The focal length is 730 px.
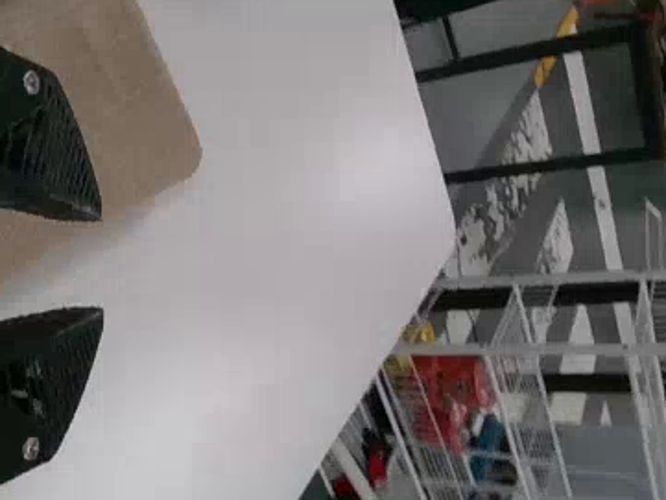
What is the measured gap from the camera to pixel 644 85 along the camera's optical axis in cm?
170.1

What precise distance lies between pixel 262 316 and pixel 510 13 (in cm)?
375.0

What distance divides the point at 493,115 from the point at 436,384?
228.9 cm

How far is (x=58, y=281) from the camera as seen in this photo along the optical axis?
0.408 metres

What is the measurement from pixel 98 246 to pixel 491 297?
1815 mm

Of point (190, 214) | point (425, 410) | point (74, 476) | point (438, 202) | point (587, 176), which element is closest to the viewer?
point (74, 476)

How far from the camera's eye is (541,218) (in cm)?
414.9

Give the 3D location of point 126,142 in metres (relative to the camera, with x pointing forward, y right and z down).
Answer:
(0.430, -0.121, -0.063)

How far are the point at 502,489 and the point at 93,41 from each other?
1.817m

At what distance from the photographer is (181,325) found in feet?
1.599

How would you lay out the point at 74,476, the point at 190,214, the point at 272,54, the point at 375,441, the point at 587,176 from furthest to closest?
1. the point at 587,176
2. the point at 375,441
3. the point at 272,54
4. the point at 190,214
5. the point at 74,476

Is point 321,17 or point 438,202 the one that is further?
point 438,202

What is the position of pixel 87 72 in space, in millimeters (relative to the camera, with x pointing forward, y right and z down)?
(406, -136, -98)

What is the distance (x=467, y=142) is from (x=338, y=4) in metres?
2.670

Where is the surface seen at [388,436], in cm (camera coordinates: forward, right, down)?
(212.4, 16.3, 54.9)

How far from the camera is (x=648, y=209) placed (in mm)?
7439

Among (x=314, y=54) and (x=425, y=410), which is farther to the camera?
(x=425, y=410)

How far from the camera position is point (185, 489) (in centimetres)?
47.4

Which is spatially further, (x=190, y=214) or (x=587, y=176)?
(x=587, y=176)

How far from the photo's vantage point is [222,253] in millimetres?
527

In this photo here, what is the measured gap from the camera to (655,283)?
1.439m

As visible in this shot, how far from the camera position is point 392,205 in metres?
0.760

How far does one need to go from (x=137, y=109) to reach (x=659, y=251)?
8478mm
